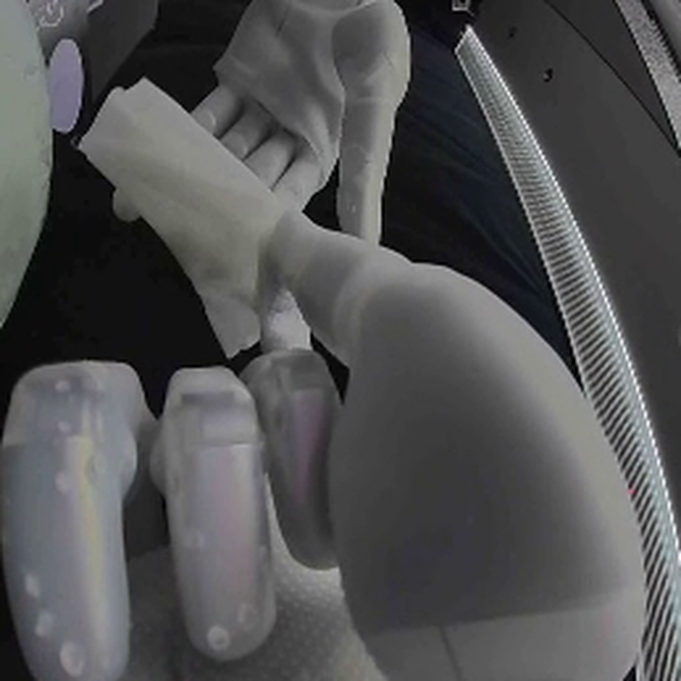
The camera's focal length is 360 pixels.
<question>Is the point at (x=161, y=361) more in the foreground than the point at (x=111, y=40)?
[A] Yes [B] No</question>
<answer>[B] No</answer>
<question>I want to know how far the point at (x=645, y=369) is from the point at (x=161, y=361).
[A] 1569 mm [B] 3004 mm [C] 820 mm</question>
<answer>[A] 1569 mm</answer>
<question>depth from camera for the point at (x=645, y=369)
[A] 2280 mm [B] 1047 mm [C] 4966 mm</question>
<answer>[B] 1047 mm</answer>
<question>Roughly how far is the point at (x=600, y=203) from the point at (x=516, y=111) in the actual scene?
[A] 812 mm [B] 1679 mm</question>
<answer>[A] 812 mm</answer>
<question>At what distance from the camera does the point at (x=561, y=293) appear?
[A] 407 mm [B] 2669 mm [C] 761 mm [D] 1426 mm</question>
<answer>[D] 1426 mm</answer>
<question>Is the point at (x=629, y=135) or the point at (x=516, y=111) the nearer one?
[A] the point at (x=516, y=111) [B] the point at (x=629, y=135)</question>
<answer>[B] the point at (x=629, y=135)</answer>
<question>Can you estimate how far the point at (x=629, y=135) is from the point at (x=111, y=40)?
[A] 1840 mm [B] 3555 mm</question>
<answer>[A] 1840 mm</answer>
